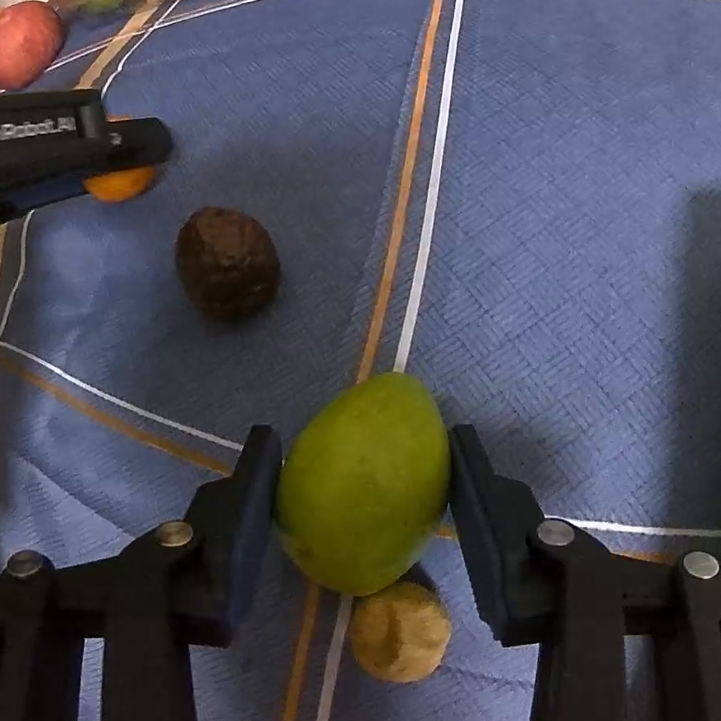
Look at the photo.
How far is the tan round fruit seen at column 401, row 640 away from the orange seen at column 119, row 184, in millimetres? About 184 millimetres
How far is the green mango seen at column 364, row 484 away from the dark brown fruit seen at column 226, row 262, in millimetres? About 78 millimetres
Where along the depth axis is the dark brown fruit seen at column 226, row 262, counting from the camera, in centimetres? About 14.2 centimetres
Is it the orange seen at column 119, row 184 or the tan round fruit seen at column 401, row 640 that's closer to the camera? The tan round fruit
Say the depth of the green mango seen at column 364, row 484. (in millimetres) About 96 millimetres
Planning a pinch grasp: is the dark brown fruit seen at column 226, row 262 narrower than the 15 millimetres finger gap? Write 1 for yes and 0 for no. 0
